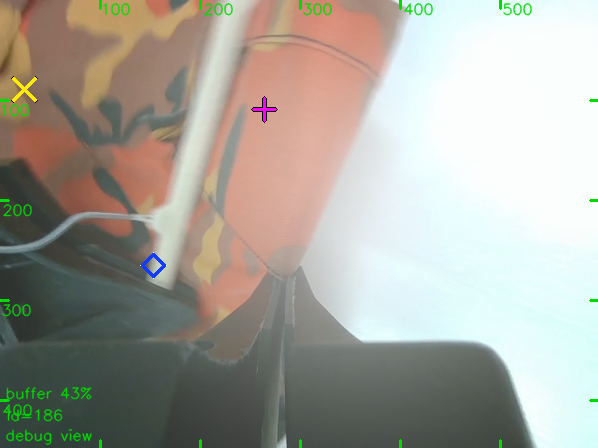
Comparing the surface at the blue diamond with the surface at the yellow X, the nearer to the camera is the surface at the blue diamond.
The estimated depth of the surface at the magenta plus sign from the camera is 13.2 cm.
